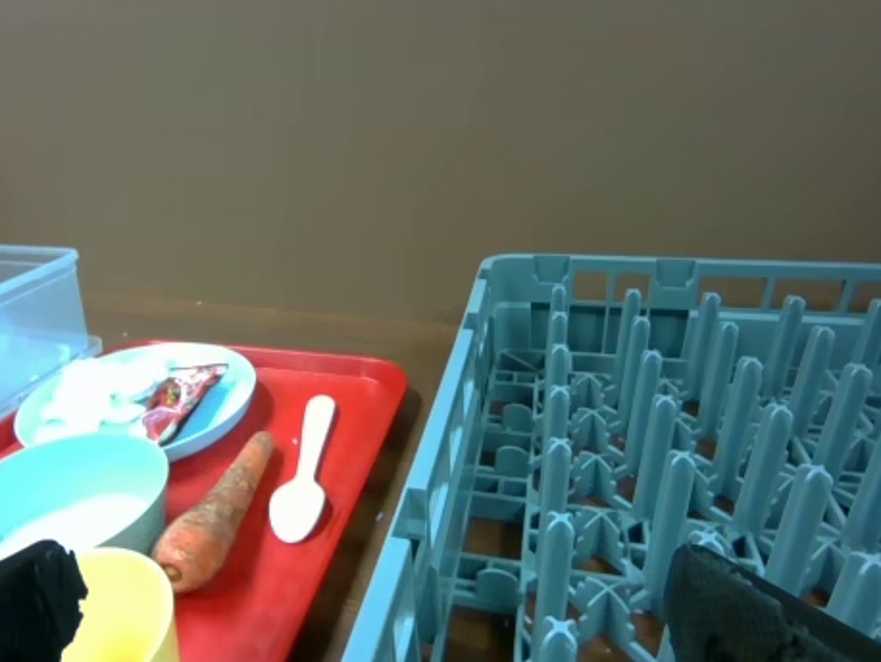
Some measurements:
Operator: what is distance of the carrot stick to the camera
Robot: Approximately 32.4 cm.
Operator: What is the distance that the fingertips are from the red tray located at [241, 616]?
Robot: About 25.4 cm from the red tray.
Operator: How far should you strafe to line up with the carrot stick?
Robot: It's 9.0 cm left.
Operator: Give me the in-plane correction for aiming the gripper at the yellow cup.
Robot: Move 10.3 cm left and 15.1 cm down to align with the yellow cup.
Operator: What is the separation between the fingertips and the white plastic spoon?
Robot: approx 30.5 cm
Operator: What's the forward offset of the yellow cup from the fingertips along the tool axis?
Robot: Approx. 10.7 cm.
